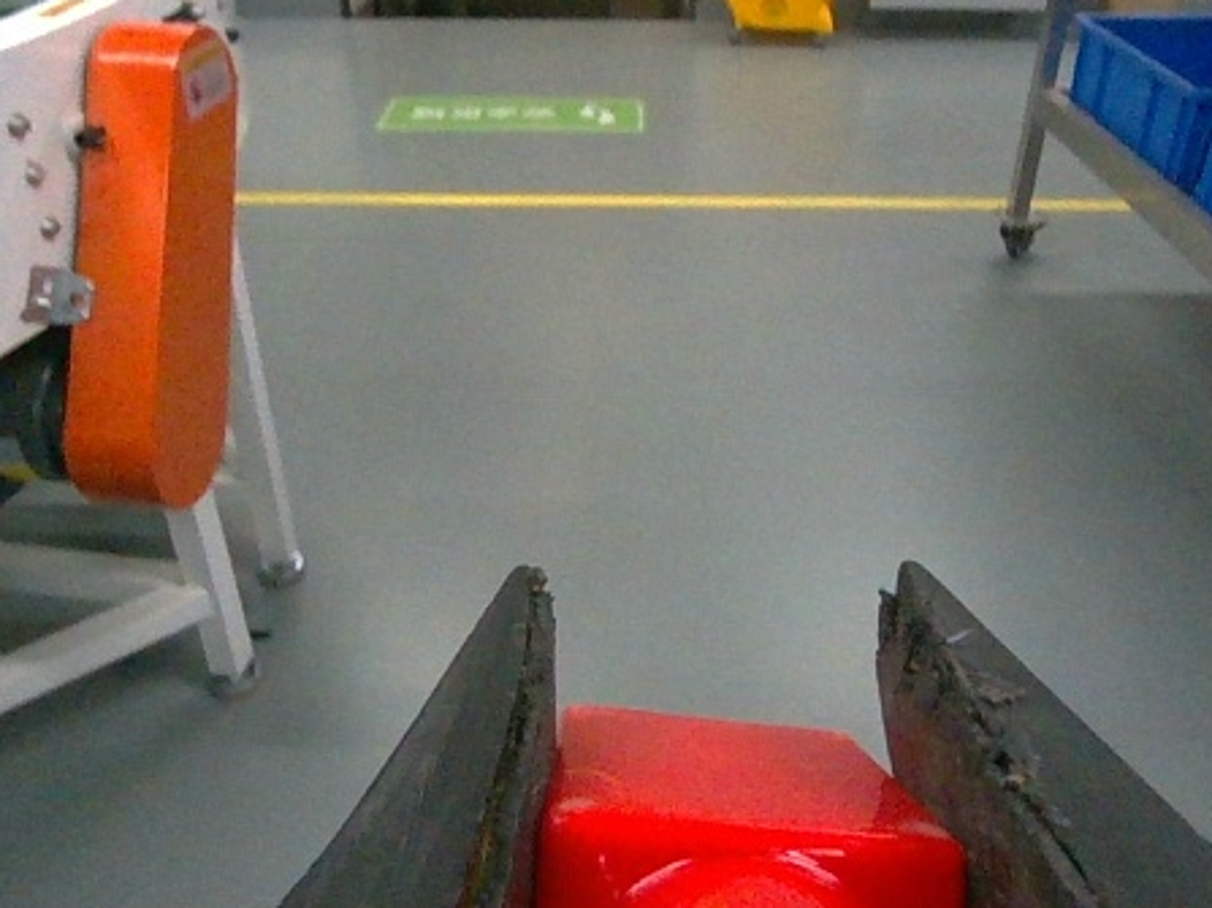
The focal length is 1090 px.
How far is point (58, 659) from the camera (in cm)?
120.1
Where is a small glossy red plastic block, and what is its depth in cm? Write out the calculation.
Location: (703, 841)
Edges: (540, 849), (961, 849)
Apparent size = 961 - 540 = 421 px
True size: about 3.0 cm
Depth = focal length * true size / apparent size = 1090 * 3.0 / 421 = 7.8 cm
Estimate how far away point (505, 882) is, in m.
0.070
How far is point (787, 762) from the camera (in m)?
0.085
